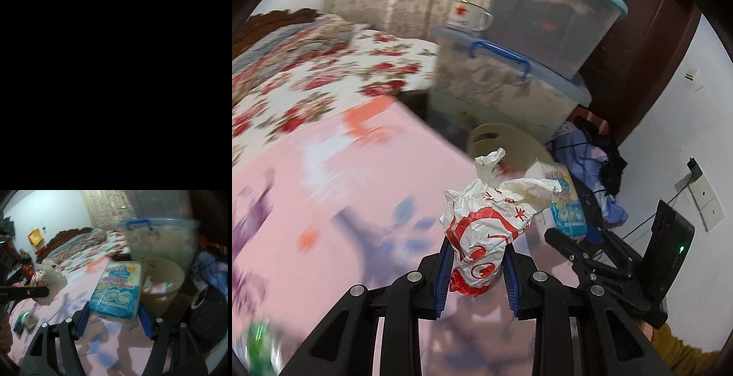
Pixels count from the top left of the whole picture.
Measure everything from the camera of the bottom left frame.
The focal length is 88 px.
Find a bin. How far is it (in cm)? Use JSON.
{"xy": [173, 276], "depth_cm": 29.6}
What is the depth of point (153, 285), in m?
0.343
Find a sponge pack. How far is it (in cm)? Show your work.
Pixel: (117, 293)
Opposite edges: (93, 291), (140, 296)
Size in the image = √((140 - 93)² + (296 - 291)²) = 47 px
Actual size ≈ 6.2 cm
Depth = focal length × actual size / size in the image = 88 × 6.2 / 47 = 11.6 cm
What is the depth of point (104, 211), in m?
1.348
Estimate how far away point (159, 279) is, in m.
0.373
